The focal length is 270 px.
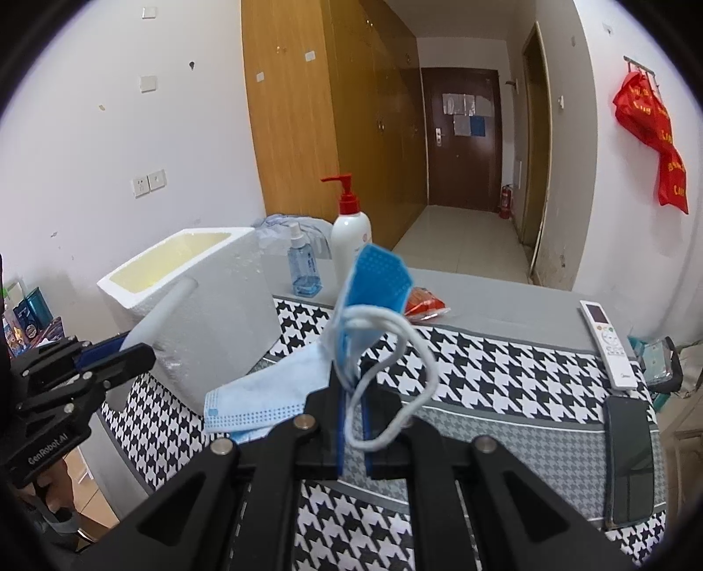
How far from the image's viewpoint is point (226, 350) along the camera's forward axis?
0.923 feet

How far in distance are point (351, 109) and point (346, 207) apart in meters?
1.392

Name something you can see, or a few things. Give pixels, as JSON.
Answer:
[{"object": "blue face mask", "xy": [374, 281]}]

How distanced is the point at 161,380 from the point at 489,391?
395mm

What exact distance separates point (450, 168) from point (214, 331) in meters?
3.765

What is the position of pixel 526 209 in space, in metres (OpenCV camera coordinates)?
(1.708, -0.879, 2.127)

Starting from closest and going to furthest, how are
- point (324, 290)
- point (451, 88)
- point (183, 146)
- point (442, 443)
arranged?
point (442, 443) < point (324, 290) < point (183, 146) < point (451, 88)

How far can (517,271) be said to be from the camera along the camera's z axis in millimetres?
1904

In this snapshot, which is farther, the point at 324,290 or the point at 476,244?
the point at 476,244

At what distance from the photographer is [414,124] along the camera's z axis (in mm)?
2551

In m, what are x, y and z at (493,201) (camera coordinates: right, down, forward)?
(1.947, -1.347, 3.177)

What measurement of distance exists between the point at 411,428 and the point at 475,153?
383.4cm

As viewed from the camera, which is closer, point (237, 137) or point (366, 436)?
point (366, 436)

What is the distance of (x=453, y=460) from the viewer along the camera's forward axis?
0.214 feet

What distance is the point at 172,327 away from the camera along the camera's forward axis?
211mm

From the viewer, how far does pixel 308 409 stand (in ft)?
0.289

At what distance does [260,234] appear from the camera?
59.13 inches

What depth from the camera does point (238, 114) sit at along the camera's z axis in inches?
48.91
